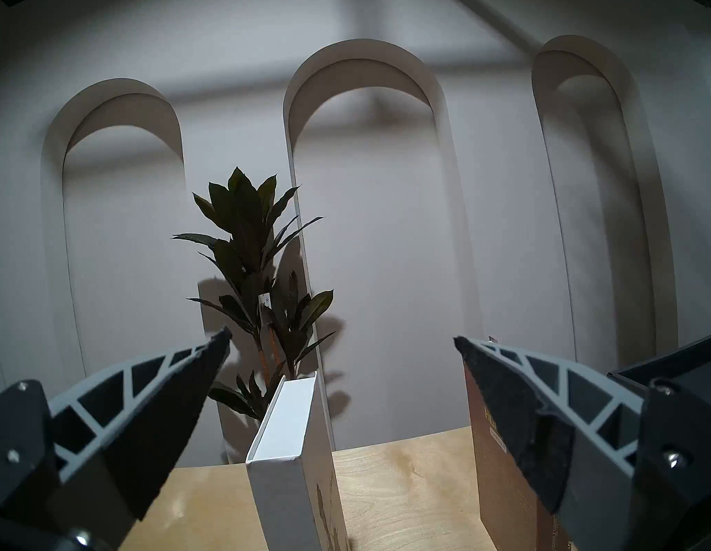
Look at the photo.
**Does the camera see pixel (x=127, y=522) at a greater distance than pixel (x=464, y=244)?**
nope

**What's the camera depth reading for pixel (x=166, y=76), in centimeters?**
143

**Does pixel (x=248, y=463) fall at a range of less than 50cm from the camera?**
yep

**How far does pixel (x=130, y=49) lie from the point of view of this shot, in centimeters?**
140

**At what distance from the camera does pixel (x=112, y=265) appear, in centimeters?**
162

**I'd like to know the distance between pixel (x=127, y=522) and pixel (x=248, y=463). Use centimeters.**
18

**Can you tell how far pixel (x=376, y=167) is from the camera, in centimeters?**
172

